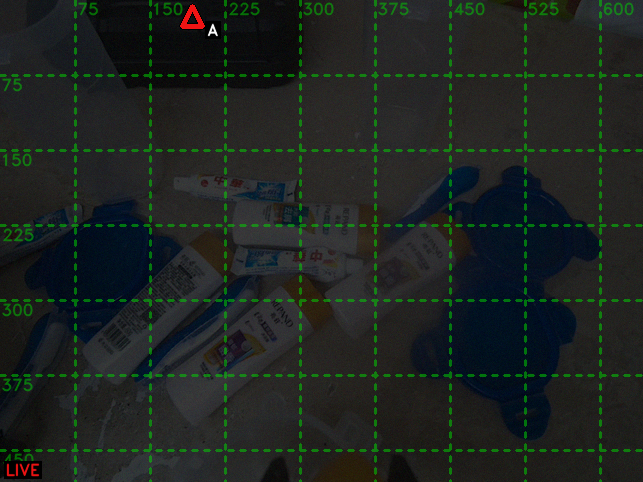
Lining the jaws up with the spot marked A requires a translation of 129 millimetres left and 139 millimetres up.
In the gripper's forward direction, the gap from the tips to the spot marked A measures 313 millimetres.
